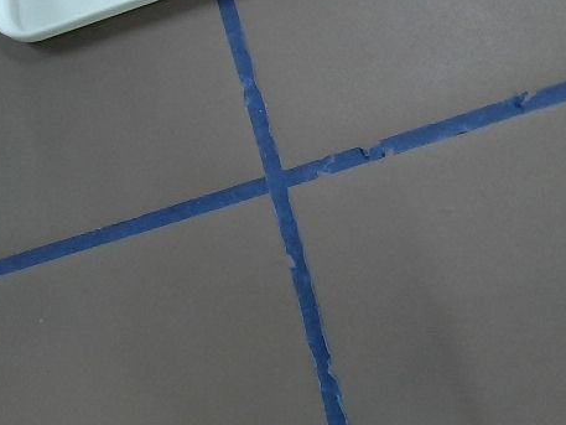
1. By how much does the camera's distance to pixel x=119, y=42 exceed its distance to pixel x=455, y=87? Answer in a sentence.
Pixel x=119, y=42 sits 4.8 cm further back.
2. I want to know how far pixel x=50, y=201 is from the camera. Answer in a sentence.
The depth is 33.7 cm.
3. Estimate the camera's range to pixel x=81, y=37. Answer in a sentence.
I'd estimate 36.0 cm.
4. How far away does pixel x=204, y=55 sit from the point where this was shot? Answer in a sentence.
Its depth is about 33.9 cm.
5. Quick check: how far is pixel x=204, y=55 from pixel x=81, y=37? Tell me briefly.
Roughly 8.5 cm in a straight line.
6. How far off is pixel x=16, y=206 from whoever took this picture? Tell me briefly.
Roughly 34.1 cm from the viewpoint.
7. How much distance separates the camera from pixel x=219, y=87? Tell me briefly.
Roughly 33.3 cm.
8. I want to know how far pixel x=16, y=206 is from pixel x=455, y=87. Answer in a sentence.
That's roughly 26.0 cm.
